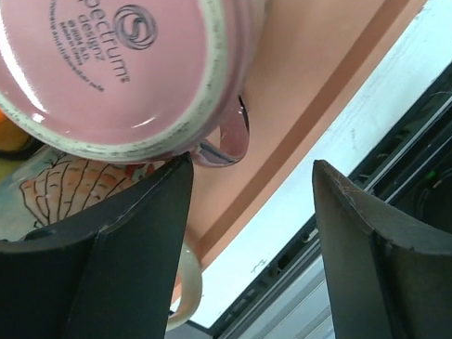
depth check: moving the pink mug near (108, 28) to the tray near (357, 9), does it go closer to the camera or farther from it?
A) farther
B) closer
A
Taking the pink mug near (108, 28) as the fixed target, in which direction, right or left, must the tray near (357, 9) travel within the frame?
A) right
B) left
B
